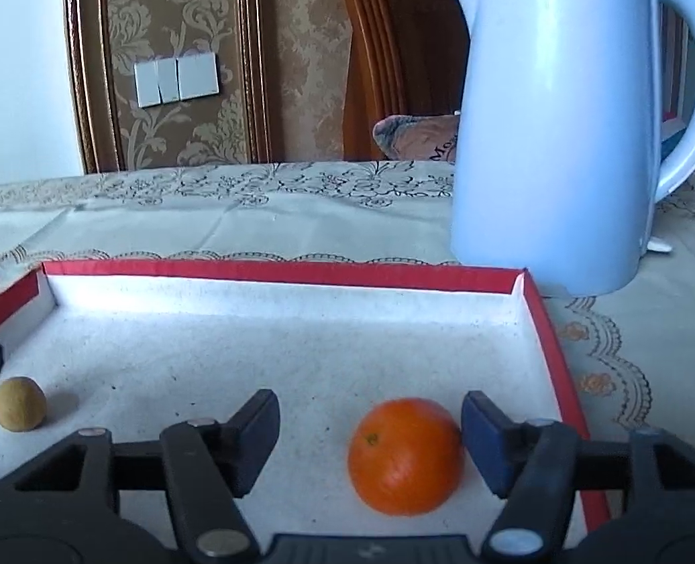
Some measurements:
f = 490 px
Camera-to-point column 417, row 289 range? [centimeters] Approx. 27.1 cm.
Tell me the distance from the viewpoint to point column 152, row 166. [centimeters] Approx. 96.1 cm.
How far off is point column 376, row 473 from whoever took this picture? [centimeters] Approx. 15.8 cm.
If I'm looking through this camera, how far away is point column 280, row 509? [centimeters] Approx. 17.6 cm.
